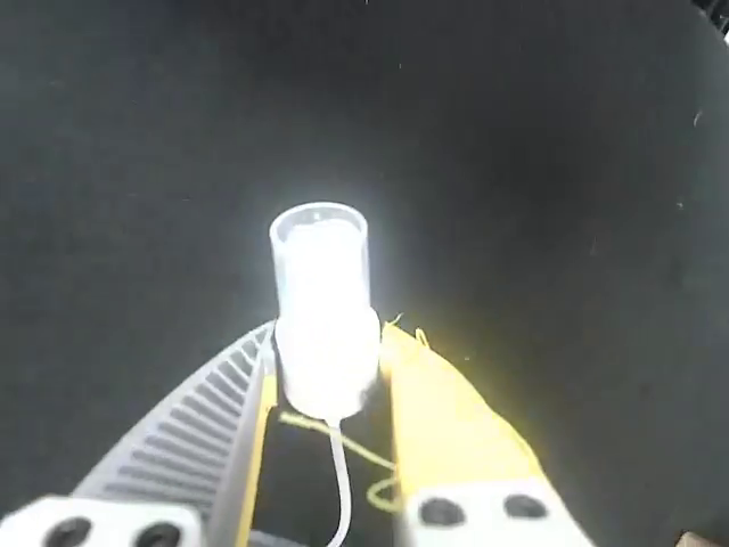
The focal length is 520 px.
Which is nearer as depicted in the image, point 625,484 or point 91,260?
point 91,260

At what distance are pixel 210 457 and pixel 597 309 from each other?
0.194m

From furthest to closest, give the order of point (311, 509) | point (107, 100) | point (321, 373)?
point (311, 509)
point (107, 100)
point (321, 373)

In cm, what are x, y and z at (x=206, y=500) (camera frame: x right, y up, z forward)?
(-2.2, -3.5, 7.9)

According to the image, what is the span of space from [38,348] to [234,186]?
0.283ft

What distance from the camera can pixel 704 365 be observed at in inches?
9.78

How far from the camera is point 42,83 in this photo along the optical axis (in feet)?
0.558

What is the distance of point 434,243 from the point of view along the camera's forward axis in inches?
8.17

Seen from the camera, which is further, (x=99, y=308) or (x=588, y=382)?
(x=588, y=382)

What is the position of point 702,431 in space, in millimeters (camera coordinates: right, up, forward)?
(169, -79, 249)

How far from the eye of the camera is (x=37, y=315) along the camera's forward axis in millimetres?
176

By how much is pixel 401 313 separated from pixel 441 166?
61mm

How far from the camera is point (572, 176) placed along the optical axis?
0.220 meters

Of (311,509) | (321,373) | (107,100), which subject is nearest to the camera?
(321,373)

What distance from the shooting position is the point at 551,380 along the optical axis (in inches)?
8.92

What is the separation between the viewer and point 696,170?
237mm

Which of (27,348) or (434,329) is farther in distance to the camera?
(434,329)

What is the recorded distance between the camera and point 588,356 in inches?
9.02

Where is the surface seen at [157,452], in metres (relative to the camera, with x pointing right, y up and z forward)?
(-0.032, -0.030, 0.085)

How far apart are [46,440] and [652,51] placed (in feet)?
0.927

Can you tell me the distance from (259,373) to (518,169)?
0.493 ft

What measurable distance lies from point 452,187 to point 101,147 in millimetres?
129

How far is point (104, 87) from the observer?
175 millimetres
